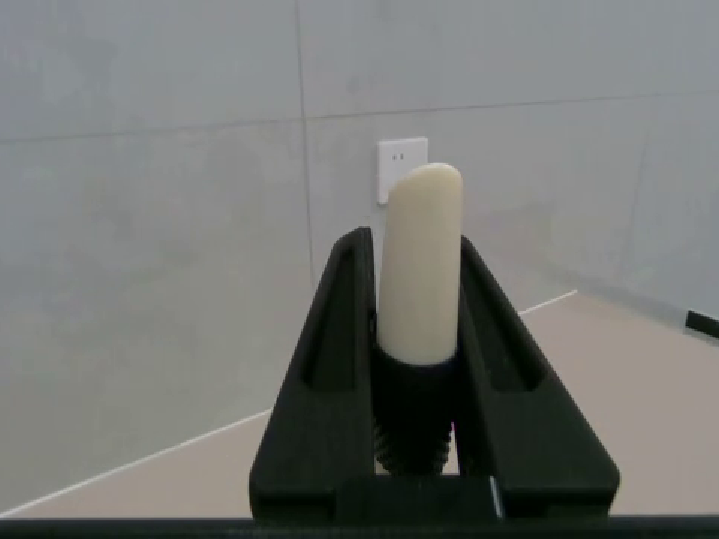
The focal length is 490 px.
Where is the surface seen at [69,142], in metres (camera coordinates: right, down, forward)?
(-0.231, -0.101, 0.394)

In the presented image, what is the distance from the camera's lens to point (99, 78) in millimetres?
391

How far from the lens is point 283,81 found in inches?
18.07

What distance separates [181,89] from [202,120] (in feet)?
0.098

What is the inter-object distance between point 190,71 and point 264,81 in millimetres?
65

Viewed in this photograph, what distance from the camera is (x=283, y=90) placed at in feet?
1.513

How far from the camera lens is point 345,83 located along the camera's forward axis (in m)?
0.494

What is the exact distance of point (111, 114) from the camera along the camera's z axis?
40.0cm

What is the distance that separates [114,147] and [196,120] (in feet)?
0.233

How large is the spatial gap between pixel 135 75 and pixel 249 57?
3.81 inches

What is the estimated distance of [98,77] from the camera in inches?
15.35

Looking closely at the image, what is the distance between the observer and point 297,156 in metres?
0.489

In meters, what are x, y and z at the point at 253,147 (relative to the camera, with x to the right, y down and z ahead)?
(-0.100, -0.115, 0.465)

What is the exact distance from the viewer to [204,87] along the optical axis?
42.5 centimetres
